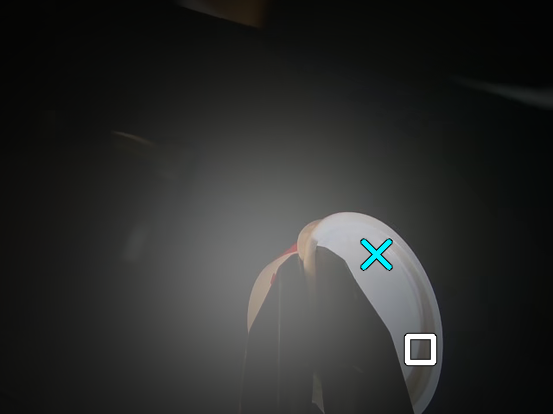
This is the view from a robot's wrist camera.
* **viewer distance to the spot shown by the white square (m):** 0.131
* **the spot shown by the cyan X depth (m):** 0.135
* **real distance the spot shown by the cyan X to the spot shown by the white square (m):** 0.039
